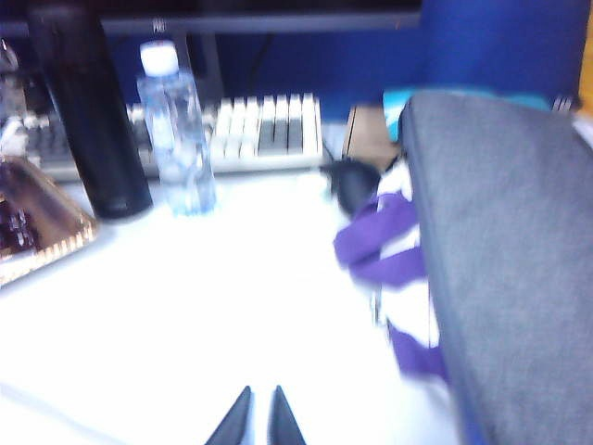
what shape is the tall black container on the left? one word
Cylindrical
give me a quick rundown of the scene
A bright white tabletop with a tall black container and a clear bottle with a white cap toward the back left, in front of a keyboard. A purple and white striped item lies right of center, next to a big dark grey fabric-like object on the right. The gripper tips show at the bottom edge and the middle of the table is mostly clear.
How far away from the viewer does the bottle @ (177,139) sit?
41.9 centimetres
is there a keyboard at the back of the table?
Yes, there's a keyboard with light keys along the back.
